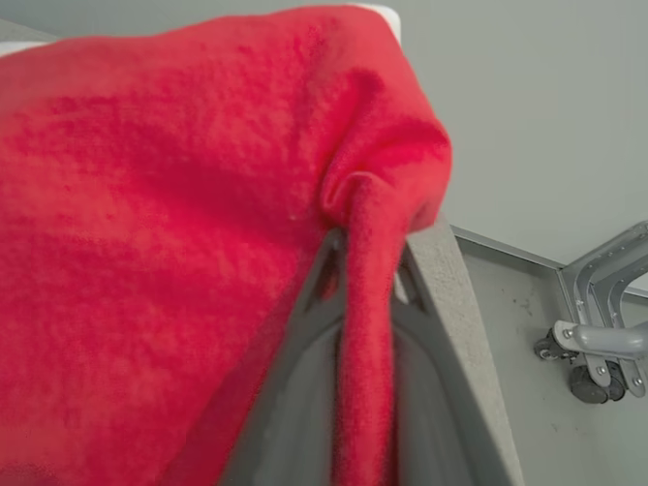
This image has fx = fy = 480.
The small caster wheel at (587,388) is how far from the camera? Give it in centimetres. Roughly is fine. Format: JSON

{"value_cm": 72}

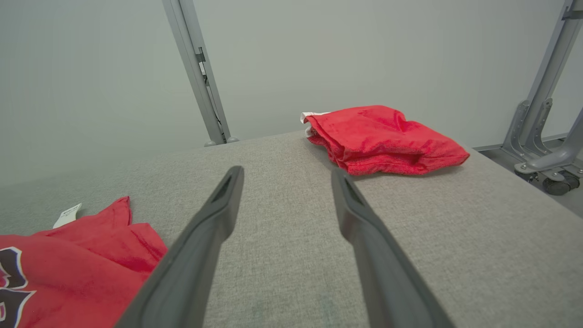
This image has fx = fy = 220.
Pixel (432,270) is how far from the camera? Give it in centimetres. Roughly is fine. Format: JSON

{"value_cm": 16}

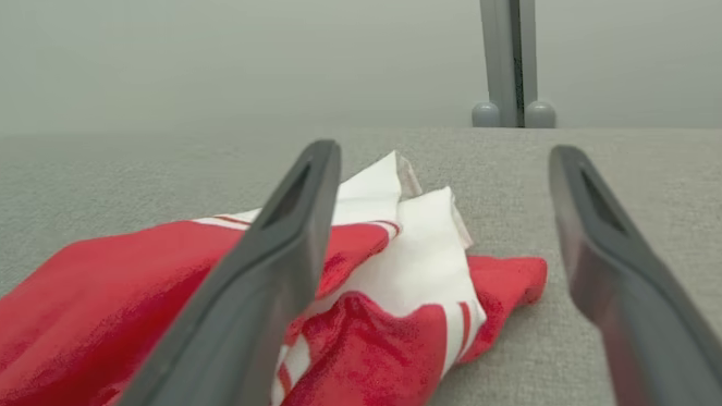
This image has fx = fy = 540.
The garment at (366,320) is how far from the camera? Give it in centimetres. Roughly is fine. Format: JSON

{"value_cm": 19}

